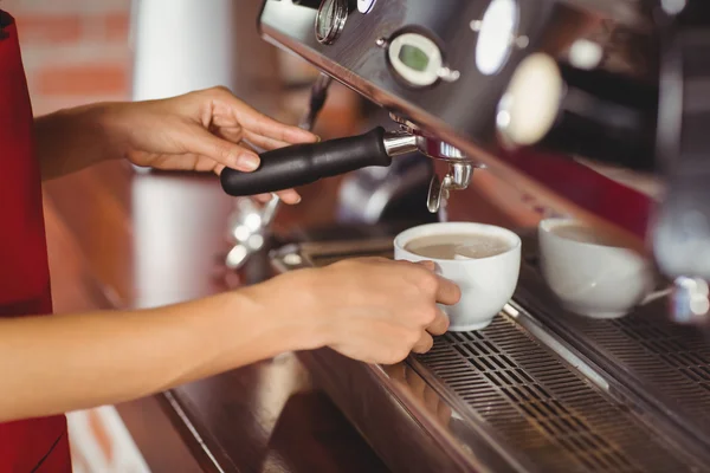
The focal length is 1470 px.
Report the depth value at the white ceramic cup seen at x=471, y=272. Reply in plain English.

108.6 cm, roughly.

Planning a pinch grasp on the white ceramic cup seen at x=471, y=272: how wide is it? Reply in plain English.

Looks like 8.7 cm.

